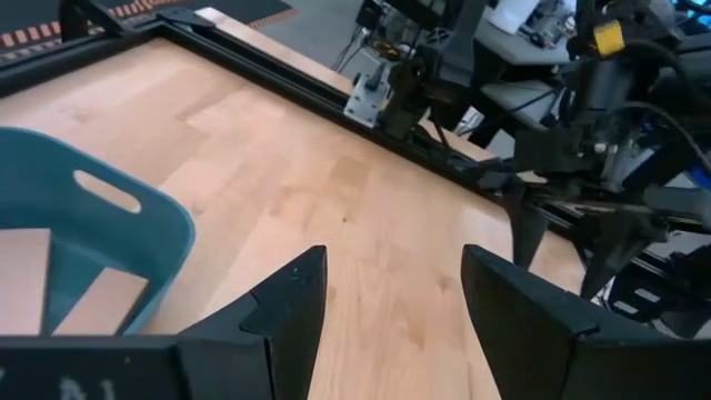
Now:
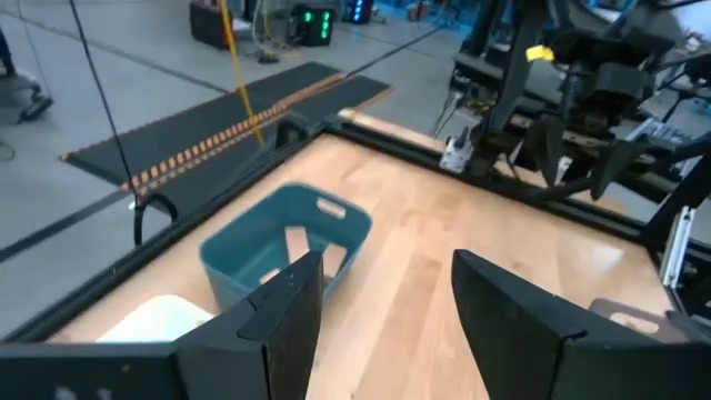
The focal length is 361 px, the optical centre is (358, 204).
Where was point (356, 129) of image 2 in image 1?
[218, 40]
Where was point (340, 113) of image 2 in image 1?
[199, 12]
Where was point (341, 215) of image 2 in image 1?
[133, 210]
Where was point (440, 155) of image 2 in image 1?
[345, 97]
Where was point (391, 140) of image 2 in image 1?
[274, 66]
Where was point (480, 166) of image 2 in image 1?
[400, 121]
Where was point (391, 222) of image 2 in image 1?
[257, 208]
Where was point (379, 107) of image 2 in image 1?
[273, 28]
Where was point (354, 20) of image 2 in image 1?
out of view
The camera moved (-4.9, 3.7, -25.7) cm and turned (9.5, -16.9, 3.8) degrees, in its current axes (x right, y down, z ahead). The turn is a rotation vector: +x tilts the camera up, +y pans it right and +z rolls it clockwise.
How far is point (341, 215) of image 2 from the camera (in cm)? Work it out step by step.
Match in image 1: (133, 210)
Lens distortion: small
Without the rotation = (133, 210) rotated by (-9.5, 16.9, -3.8) degrees = (261, 277)
Parallax in x = 261 − 341 = -80 px
Pixels from centre = 261 − 358 = -97 px
Depth = (focal length × move right − pixels from centre × move ahead) ÷ parallax = (361 × (-4.9) − (-97) × (-25.7)) ÷ (-80) = (-1768.9 − 2492.9) ÷ (-80) = -4261.8 ÷ (-80) = 53.3 cm
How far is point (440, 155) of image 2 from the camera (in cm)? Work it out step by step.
Match in image 1: (345, 97)
Lens distortion: small
Without the rotation = (345, 97) rotated by (-9.5, 16.9, -3.8) degrees = (447, 155)
Parallax in x = 447 − 440 = 7 px, too small to triangulate
Depth ≈ 84.5 cm
